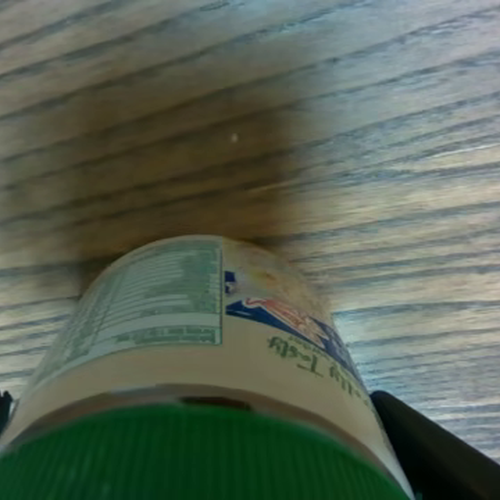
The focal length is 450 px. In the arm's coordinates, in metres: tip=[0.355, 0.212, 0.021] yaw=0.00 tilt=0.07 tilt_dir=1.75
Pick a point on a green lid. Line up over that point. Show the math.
Green lid: at (167, 452)
Where the gripper would land: (197, 340)
Gap right in the picture ≈ -0.002 m
Gap up in the picture ≈ 0.023 m, after correcting for the viewing angle (in raw pixels, the point is below the landing spot)
Picture right, in the arm's axes = (cos(yaw), sin(yaw)) = (cos(0.00), sin(0.00)) = (1.000, 0.000)
Picture up, in the arm's axes = (-sin(yaw), cos(yaw)) = (0.000, 1.000)
Move = gap right × picture right + gap up × picture up = -0.002 × (1.000, 0.000) + 0.023 × (0.000, 1.000) = (-0.002, 0.023) m
Goal = tip + move = (0.355, 0.212) + (-0.002, 0.023) = (0.353, 0.235) m
Distance to move = √((-0.002)² + 0.023²) = 0.023 m
Lined up to begin with (within 0.02 m)? 0.023 ≥ 0.02, so no
